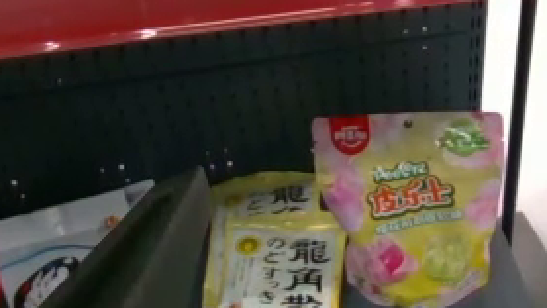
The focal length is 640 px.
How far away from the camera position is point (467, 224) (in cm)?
58.6

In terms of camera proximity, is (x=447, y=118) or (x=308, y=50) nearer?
(x=447, y=118)

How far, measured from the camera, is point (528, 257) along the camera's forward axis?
48.87 inches

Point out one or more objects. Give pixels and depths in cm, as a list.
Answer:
- pink-green candy bag (410, 212): 58.8 cm
- yellow candy bag (277, 283): 66.8 cm

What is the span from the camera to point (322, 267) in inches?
26.73

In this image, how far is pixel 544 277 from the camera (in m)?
1.20

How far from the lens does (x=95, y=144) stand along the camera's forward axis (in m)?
0.79

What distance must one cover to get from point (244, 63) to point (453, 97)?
0.25 metres

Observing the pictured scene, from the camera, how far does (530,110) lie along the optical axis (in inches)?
62.72

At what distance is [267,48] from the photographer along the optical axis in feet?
2.38

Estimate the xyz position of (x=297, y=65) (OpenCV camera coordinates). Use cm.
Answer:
(3.0, -9.7, 73.7)

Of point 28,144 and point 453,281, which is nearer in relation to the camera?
point 453,281

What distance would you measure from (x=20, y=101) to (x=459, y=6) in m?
0.48

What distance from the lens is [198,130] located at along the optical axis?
78.4 cm

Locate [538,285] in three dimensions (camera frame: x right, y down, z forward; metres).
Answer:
(0.526, 0.261, 1.193)

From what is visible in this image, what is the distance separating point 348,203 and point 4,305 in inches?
14.35

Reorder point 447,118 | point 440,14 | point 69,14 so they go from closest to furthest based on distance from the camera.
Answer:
1. point 69,14
2. point 447,118
3. point 440,14

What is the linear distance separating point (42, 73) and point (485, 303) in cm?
51.8
